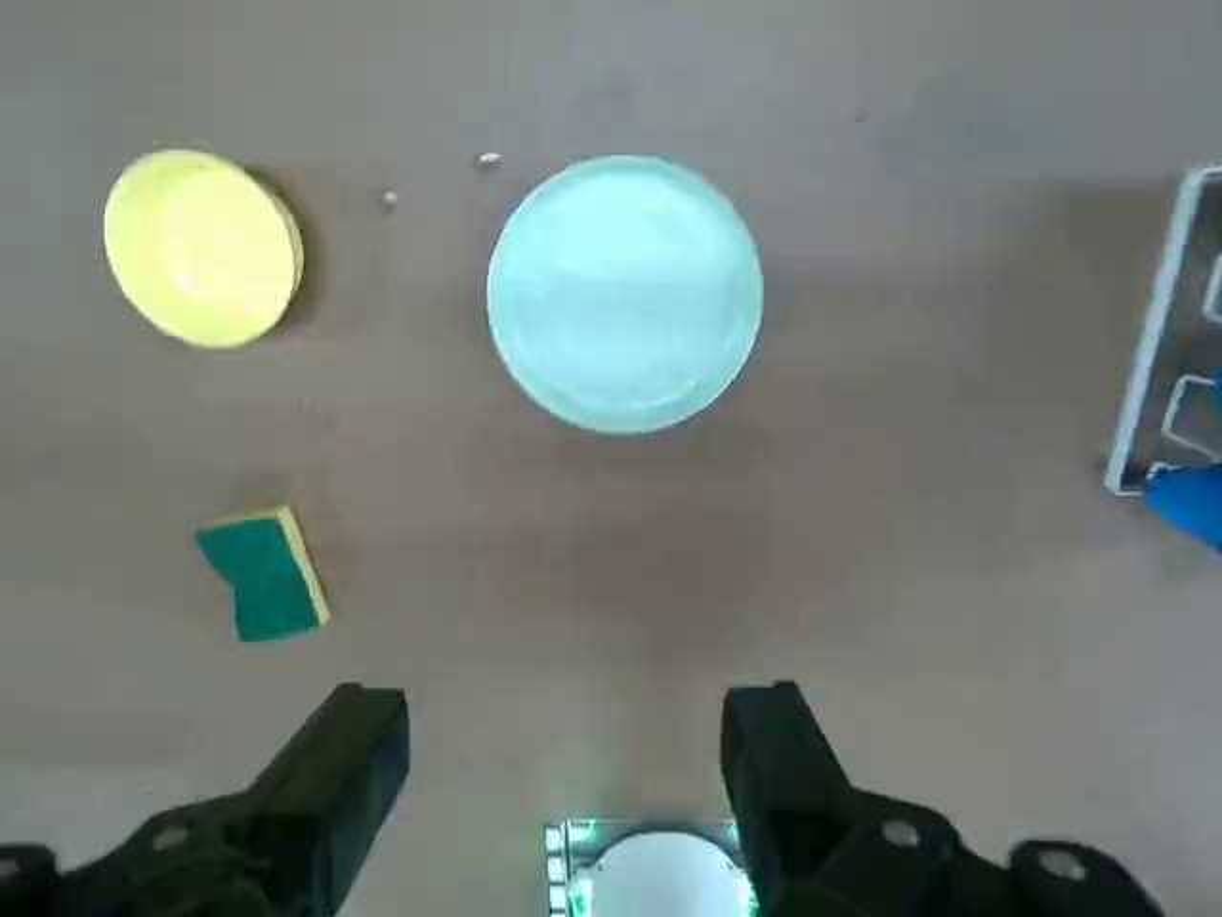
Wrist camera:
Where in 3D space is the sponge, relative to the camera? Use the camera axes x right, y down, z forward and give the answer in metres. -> (-0.274, 0.063, 0.560)
